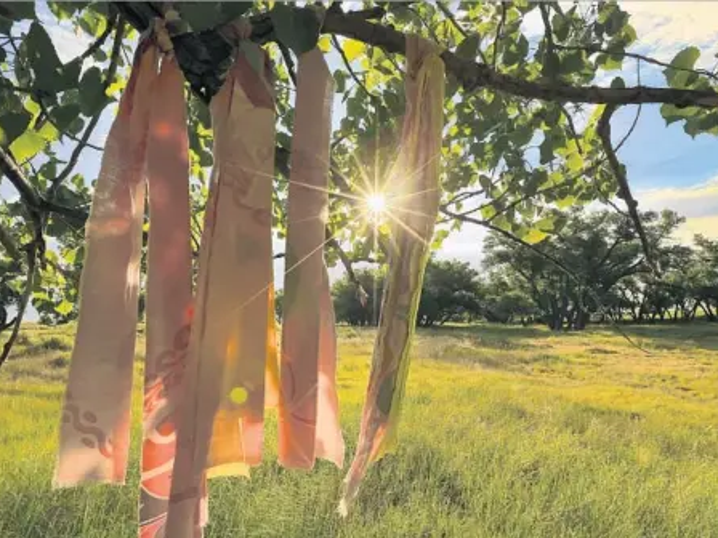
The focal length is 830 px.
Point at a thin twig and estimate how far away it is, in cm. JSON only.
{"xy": [556, 264], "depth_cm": 184.0}
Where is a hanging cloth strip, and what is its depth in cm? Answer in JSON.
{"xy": [229, 298], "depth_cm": 135.0}
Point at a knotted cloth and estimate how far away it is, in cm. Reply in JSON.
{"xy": [221, 309], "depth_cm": 134.6}
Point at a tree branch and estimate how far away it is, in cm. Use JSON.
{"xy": [521, 85], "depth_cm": 156.0}
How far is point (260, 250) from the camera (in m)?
1.374
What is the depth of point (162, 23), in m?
1.375
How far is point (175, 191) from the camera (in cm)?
139.5
